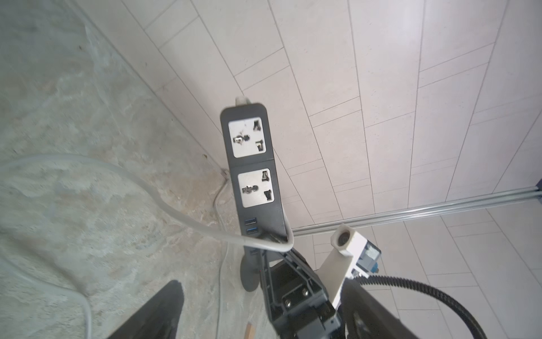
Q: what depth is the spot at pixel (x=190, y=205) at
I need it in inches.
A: 18.5in
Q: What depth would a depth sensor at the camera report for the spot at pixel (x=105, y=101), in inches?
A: 13.7in
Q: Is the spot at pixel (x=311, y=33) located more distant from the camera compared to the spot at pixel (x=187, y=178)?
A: no
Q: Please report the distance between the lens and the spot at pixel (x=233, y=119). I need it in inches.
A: 7.4in
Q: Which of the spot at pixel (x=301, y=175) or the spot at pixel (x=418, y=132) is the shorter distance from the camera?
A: the spot at pixel (x=418, y=132)
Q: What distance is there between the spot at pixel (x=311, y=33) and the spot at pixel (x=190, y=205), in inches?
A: 17.7in
